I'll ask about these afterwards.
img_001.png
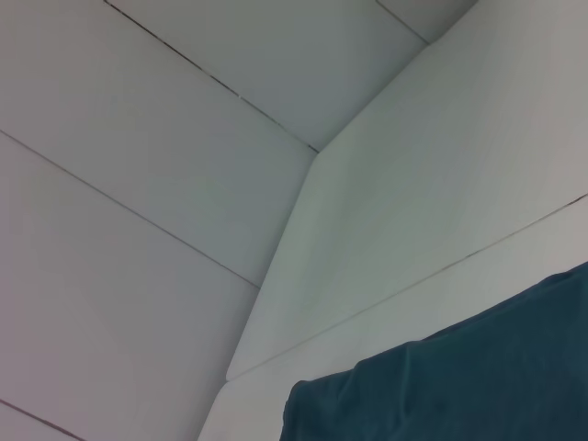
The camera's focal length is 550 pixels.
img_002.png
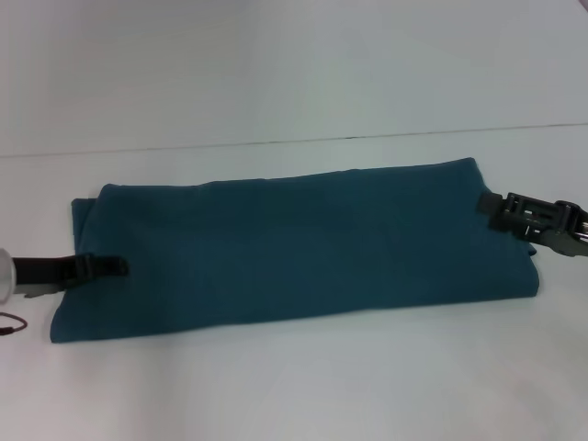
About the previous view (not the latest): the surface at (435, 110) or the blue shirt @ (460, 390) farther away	the surface at (435, 110)
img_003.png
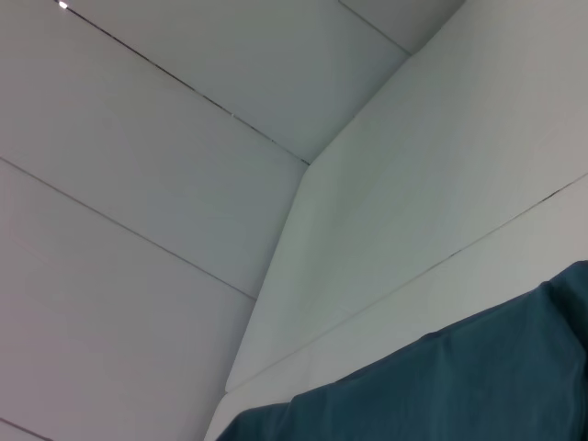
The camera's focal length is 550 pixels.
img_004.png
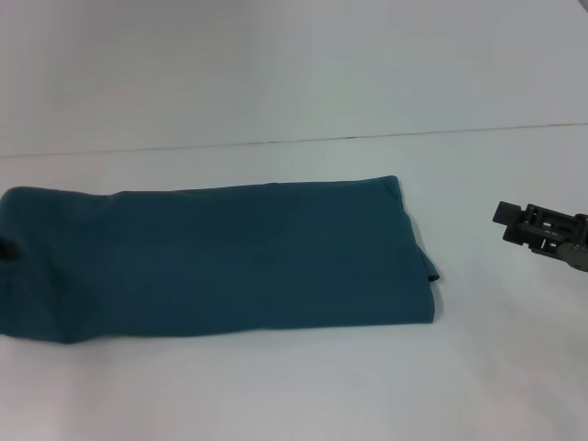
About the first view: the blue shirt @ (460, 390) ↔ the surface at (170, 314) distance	71.9 centimetres
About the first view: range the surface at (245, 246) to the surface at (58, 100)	46.3 centimetres
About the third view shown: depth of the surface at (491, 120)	63.0 centimetres
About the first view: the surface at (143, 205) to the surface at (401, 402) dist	75.0 centimetres
